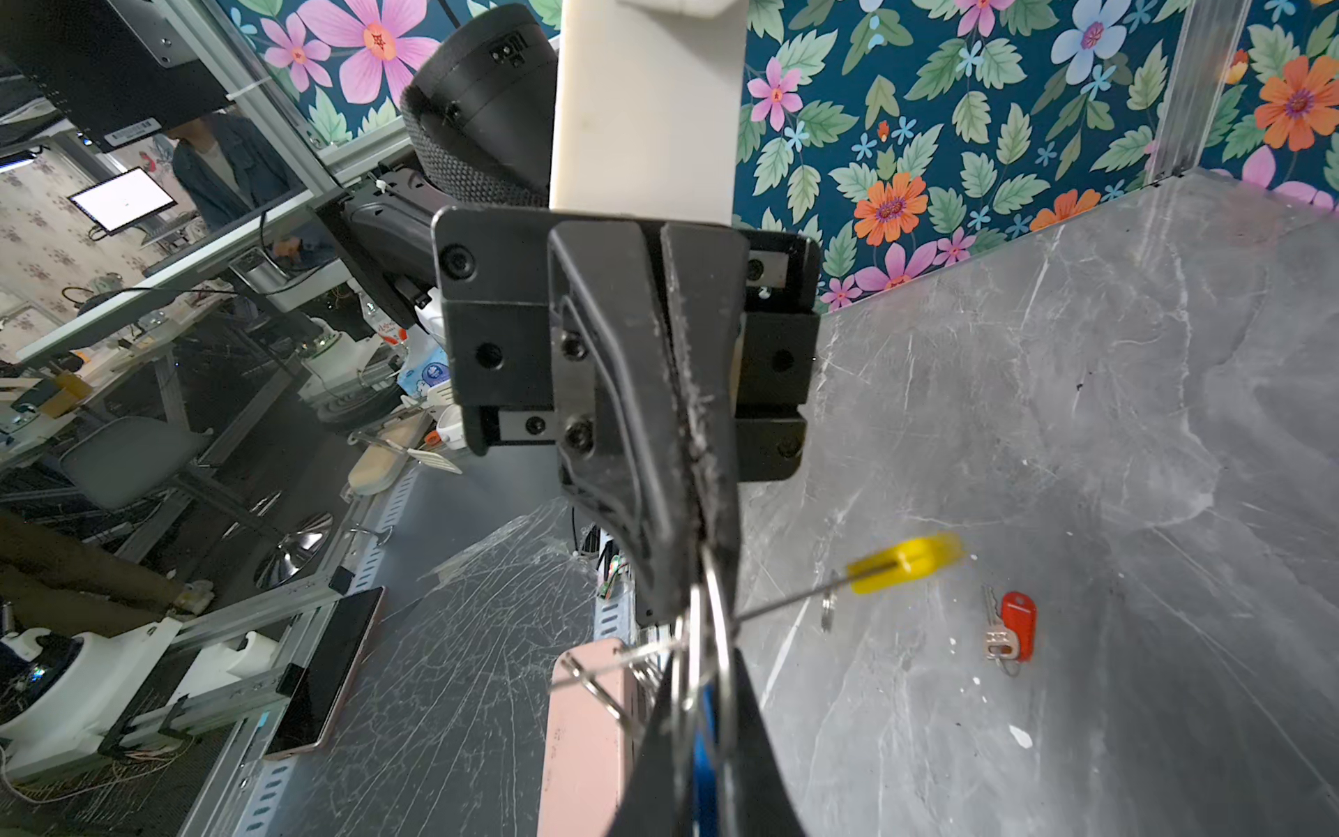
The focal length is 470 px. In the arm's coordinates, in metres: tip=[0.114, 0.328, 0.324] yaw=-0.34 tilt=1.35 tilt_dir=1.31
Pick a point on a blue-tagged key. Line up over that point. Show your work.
Blue-tagged key: pixel (701, 753)
Going straight down, the gripper lands: below the image
Gap right in the image ≈ 0.008 m
Gap up in the image ≈ -0.019 m, after correcting for the viewing angle (in raw pixels, the point is above the landing spot)
Image right, in the arm's axes = (cos(yaw), sin(yaw)) = (cos(-0.34), sin(-0.34)) = (0.943, -0.333)
Image up, in the arm's axes = (-sin(yaw), cos(yaw)) = (0.333, 0.943)
Move = gap right * image right + gap up * image up = 0.008 * (0.943, -0.333) + (-0.019) * (0.333, 0.943) = (0.001, -0.021) m
New position = tip + move = (0.114, 0.328) + (0.001, -0.021) = (0.115, 0.307) m
Distance to move = sqrt(0.001^2 + (-0.021)^2) = 0.021 m
Lined up already (within 0.02 m)? 0.021 >= 0.02, so no
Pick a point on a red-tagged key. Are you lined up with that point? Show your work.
Red-tagged key: pixel (1015, 621)
Going straight down, the gripper lands: below the image
Gap right in the image ≈ 0.141 m
Gap up in the image ≈ 0.126 m
Image right, in the arm's axes = (cos(yaw), sin(yaw)) = (cos(-0.34), sin(-0.34)) = (0.943, -0.333)
Image up, in the arm's axes = (-sin(yaw), cos(yaw)) = (0.333, 0.943)
Move = gap right * image right + gap up * image up = 0.141 * (0.943, -0.333) + 0.126 * (0.333, 0.943) = (0.175, 0.072) m
New position = tip + move = (0.114, 0.328) + (0.175, 0.072) = (0.289, 0.400) m
Distance to move = sqrt(0.175^2 + 0.072^2) = 0.189 m
Lined up (within 0.02 m)? 0.189 >= 0.02, so no
